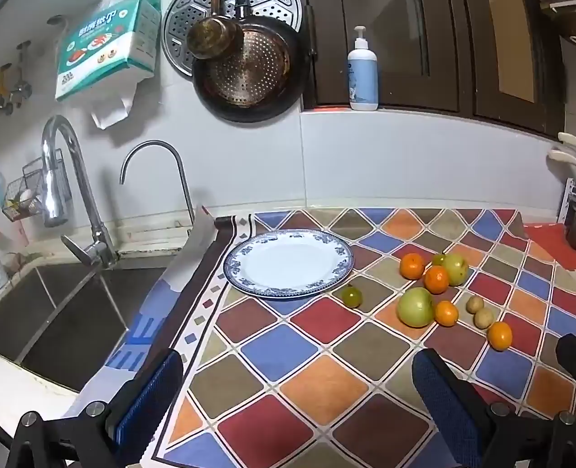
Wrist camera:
### Which is nearer in depth, the spot at pixel (168, 455) or the spot at pixel (490, 170)?
the spot at pixel (168, 455)

### how much behind the spot at pixel (161, 284) is the spot at pixel (390, 91)
No need to be exact.
about 91 mm

### Depth reading at the spot at pixel (433, 186)? No need to be exact.
about 547 mm

### Let me know the depth of the spot at pixel (513, 147). No need to be exact.
about 472 mm

### Less than 300 mm from the camera: is that where the spot at pixel (110, 282) is? Answer yes or no.
no

### How distant is the spot at pixel (513, 147) from the spot at pixel (390, 91)? No need to be exact.
about 320 mm

